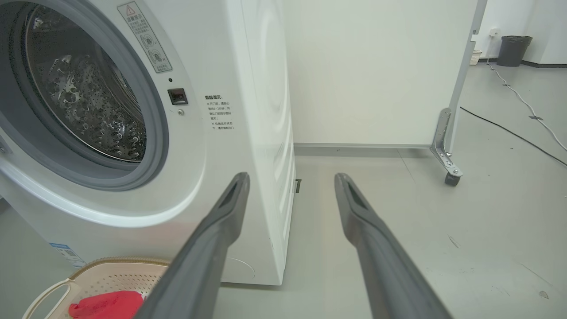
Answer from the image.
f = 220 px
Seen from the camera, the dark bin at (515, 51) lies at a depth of 216.5 centimetres.
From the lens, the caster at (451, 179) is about 75.5 centimetres away.
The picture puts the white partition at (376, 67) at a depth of 72.5 centimetres.
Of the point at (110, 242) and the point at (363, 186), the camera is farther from the point at (363, 186).
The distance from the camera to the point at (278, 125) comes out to 48.4 centimetres.
